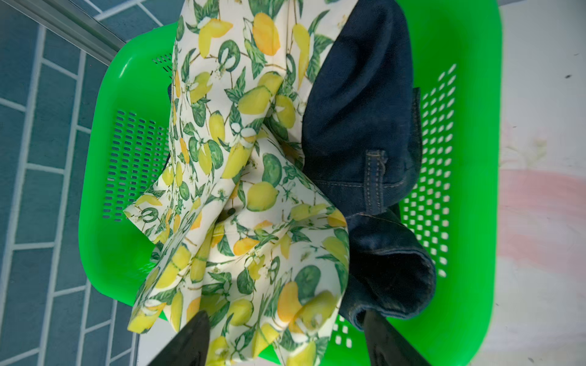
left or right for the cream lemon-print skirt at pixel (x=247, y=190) Left.
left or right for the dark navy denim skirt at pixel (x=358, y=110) Right.
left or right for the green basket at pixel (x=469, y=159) Right.
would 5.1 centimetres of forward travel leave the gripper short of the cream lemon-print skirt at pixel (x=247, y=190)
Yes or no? Yes.
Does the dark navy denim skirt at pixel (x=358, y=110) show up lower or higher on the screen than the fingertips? Higher.
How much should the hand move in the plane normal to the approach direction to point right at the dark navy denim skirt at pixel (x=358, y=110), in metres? Right by 0.048 metres / up by 0.071 metres.
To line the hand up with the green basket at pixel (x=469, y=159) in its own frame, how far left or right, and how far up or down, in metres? Right by 0.105 metres / up by 0.051 metres.
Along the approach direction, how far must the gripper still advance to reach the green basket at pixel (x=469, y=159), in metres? Roughly 0.051 metres.
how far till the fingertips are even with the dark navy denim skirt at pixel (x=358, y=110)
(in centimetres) Roughly 8.5 centimetres.
